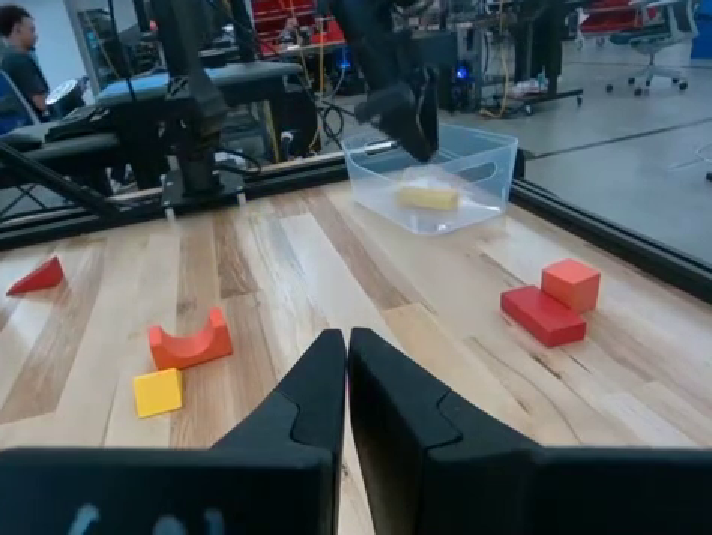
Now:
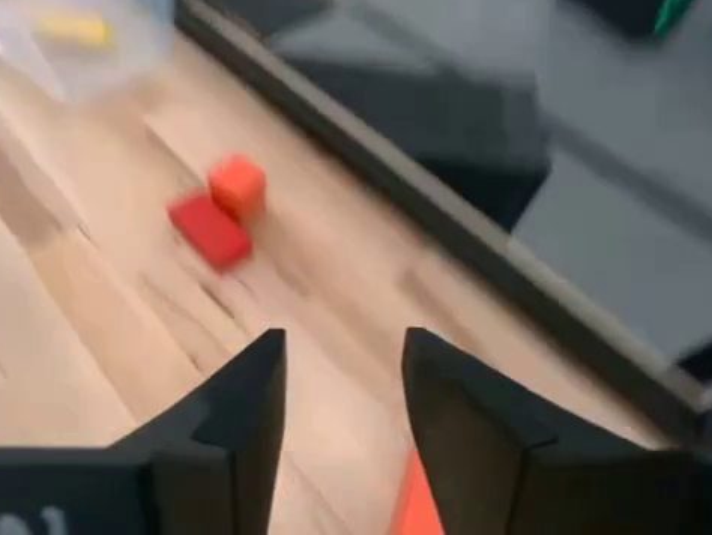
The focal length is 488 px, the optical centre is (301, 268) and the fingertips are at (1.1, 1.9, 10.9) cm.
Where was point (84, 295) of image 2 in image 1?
[422, 340]
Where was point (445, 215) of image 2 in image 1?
out of view
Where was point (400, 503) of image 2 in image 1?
out of view
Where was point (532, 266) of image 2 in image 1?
out of view
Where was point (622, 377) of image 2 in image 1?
out of view
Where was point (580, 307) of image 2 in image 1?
out of view
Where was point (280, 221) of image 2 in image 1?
[611, 320]
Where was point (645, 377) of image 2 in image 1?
out of view
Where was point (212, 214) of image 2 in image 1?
[543, 300]
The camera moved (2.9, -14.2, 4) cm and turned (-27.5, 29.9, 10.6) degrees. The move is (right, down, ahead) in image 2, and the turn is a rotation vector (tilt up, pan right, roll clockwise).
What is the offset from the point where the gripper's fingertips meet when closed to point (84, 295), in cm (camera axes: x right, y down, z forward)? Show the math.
Match in image 1: (422, 340)
Lens distortion: small
Without the rotation = (422, 340) rotated by (27.5, -29.9, -10.6) degrees = (145, 94)
Disparity in y = 94 − 295 = -201 px
Pixels from centre = 94 − 268 = -174 px
Depth = (focal length × move down − pixels from centre × move ahead) / disparity = (488 × (-14.2) − (-174) × 4) / (-201) = (-6929.6 − (-696)) / (-201) = -6233.6 / (-201) = 31.0 cm
Right of the camera = (x − centre x) × depth / focal length = (84 − 301) × 31.0 / 488 = -13.8 cm
Down from the camera = (y − centre y) × depth / focal length = (295 − 268) × 31.0 / 488 = 1.7 cm
Offset = (right, down, depth) − fingertips = (-13.8, 1.7, 31.0) − (1.1, 1.9, 10.9) = (-14.9, -0.2, 20.1) cm
Would the fingertips close on that exact spot? no
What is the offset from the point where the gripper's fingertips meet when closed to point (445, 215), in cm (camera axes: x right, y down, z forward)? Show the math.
Match in image 1: out of view, so can't triangulate
Depth by eye ≈ 34.8 cm
Right of the camera = (x − centre x) × depth / focal length = (445 − 301) × 34.8 / 488 = 10.3 cm
Down from the camera = (y − centre y) × depth / focal length = (215 − 268) × 34.8 / 488 = -3.8 cm
Offset = (right, down, depth) − fingertips = (10.3, -3.8, 34.8) − (1.1, 1.9, 10.9) = (9.2, -5.7, 23.9) cm
Would the fingertips close on that exact spot? no
